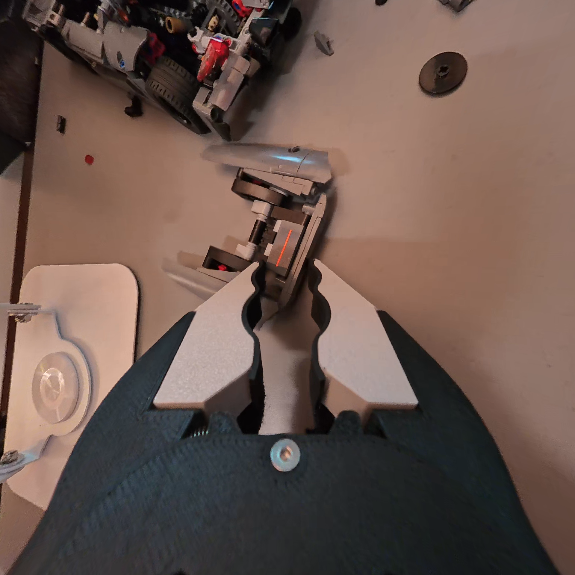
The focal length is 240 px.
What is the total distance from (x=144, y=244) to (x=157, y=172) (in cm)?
6.4

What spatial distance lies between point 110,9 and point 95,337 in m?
0.244

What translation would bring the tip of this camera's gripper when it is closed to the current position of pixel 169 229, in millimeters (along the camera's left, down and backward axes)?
(98, -33, -50)

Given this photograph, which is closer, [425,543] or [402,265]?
[425,543]

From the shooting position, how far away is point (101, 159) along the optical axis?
0.772 feet

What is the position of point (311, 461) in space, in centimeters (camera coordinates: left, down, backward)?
(-0.5, 3.5, -4.8)

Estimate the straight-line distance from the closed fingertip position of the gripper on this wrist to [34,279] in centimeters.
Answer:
28.2

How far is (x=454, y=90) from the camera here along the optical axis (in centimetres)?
13.8

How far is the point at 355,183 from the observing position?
0.153 meters

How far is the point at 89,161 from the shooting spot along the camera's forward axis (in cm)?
23.8

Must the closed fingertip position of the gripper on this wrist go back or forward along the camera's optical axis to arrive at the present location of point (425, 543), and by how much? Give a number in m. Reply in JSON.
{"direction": "back", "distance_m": 0.113}

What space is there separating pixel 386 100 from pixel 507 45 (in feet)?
0.205

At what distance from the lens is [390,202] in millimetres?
145

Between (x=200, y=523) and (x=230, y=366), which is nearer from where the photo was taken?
(x=200, y=523)

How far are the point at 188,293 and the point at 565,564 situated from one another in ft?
0.821

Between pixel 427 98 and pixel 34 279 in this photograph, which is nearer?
pixel 427 98

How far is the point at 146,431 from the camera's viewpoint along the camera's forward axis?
57 mm

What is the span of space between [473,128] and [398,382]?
0.151 metres

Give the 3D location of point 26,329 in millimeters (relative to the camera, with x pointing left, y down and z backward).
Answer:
(268, 44, -248)

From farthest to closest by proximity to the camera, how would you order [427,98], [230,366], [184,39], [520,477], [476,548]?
[184,39], [427,98], [520,477], [230,366], [476,548]

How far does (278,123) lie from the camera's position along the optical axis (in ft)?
0.571

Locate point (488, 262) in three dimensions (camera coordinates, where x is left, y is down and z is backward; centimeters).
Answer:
(-10.6, -1.3, -12.7)

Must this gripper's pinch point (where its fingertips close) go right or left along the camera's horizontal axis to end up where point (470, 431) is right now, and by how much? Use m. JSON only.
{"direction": "right", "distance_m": 0.043}

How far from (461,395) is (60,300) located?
31.9 cm

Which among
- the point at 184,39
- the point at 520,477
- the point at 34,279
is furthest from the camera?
the point at 34,279

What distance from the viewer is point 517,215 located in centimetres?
12.4

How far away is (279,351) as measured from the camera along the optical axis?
0.162 m
